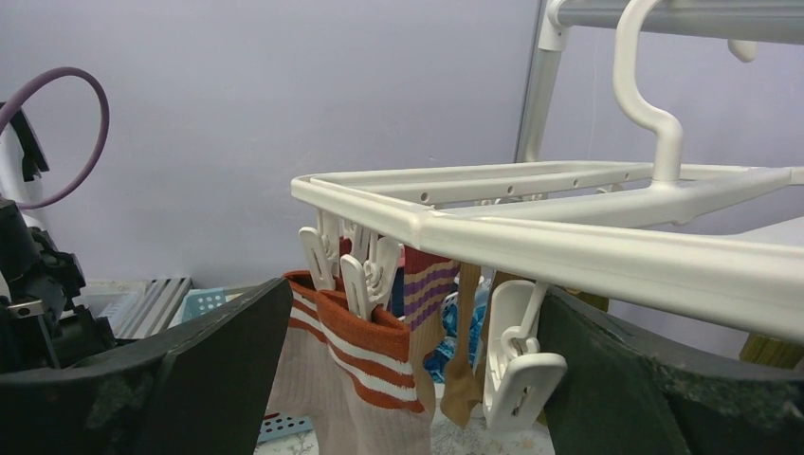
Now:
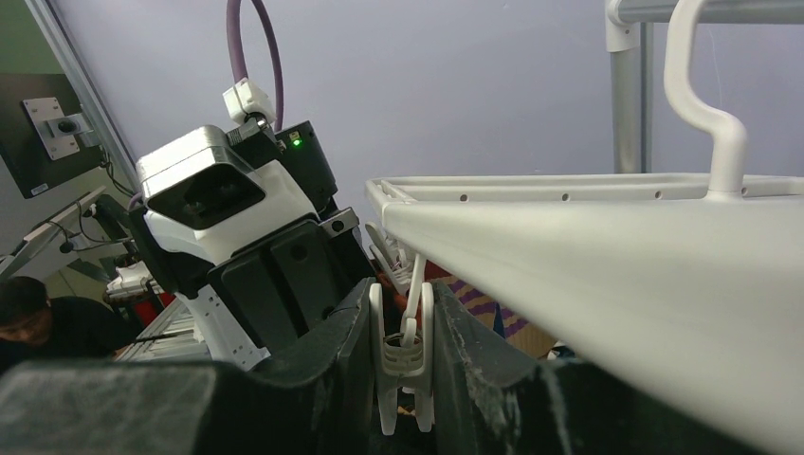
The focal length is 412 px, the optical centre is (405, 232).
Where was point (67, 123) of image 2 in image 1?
out of view
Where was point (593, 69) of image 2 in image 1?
[499, 75]
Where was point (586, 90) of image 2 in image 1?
[489, 93]
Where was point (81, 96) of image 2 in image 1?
out of view
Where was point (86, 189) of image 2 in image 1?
out of view
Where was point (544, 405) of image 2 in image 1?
on the gripper
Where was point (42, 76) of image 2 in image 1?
out of view
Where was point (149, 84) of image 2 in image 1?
out of view
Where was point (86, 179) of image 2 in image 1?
out of view
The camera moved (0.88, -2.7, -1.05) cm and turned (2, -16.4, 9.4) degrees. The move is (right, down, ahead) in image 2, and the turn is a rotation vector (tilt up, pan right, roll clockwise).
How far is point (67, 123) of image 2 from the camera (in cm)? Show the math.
In image 1: out of view, so can't triangulate
Depth ≈ 82.6 cm
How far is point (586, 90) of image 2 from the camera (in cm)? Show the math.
In image 1: (489, 93)
Lens distortion: small
Without the rotation = (489, 93) rotated by (-2, 16.4, -9.4) degrees = (595, 73)
Disparity in y = 73 − 90 = -17 px
Pixels from centre = 73 − 232 = -159 px
Depth = (focal length × move down − pixels from centre × move ahead) / disparity = (412 × (-2.7) − (-159) × (-1.05)) / (-17) = (-1112.4 − 166.95) / (-17) = -1279.35 / (-17) = 75.3 cm
